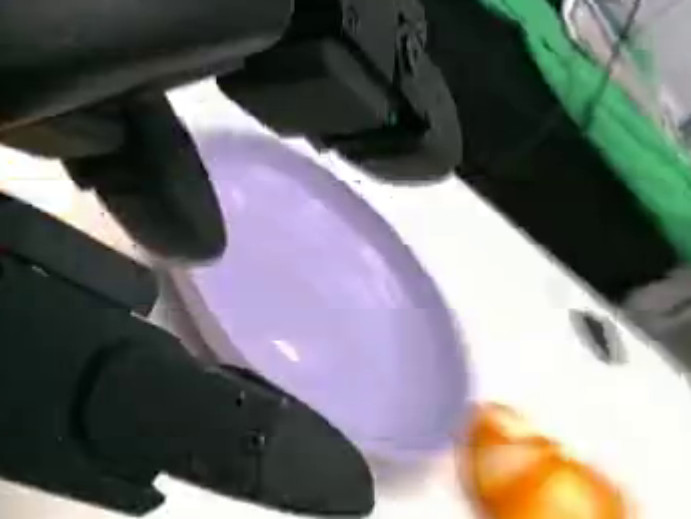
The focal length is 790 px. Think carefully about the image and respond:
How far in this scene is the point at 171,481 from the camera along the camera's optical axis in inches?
11.28

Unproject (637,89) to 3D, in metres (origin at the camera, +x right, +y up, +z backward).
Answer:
(0.454, 0.267, -1.244)

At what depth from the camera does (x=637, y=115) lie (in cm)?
103.5

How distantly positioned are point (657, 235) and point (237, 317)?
2.642 feet

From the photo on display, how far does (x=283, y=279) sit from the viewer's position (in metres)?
0.416

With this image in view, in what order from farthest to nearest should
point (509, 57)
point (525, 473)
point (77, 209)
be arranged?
point (509, 57) > point (525, 473) > point (77, 209)

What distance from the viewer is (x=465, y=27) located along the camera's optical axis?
907mm

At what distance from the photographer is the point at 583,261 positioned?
1061 millimetres

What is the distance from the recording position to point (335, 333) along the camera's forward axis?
41.7cm

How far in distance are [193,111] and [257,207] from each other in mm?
79

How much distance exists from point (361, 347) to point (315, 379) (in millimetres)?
52

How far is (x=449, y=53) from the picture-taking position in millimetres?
917

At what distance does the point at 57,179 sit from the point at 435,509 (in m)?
0.236

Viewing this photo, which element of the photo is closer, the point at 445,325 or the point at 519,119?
the point at 445,325

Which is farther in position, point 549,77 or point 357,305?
point 549,77

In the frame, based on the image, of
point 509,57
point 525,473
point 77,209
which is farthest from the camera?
point 509,57

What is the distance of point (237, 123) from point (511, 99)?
532 millimetres

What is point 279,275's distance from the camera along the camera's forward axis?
41.7 cm

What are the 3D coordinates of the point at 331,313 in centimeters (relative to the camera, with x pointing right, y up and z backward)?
(-0.8, -2.9, -42.7)

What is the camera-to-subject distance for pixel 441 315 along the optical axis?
45.9 centimetres

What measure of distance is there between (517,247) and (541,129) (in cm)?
28.9

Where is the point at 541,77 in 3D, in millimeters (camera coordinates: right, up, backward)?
(232, 217, -945)

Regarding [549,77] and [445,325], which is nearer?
[445,325]
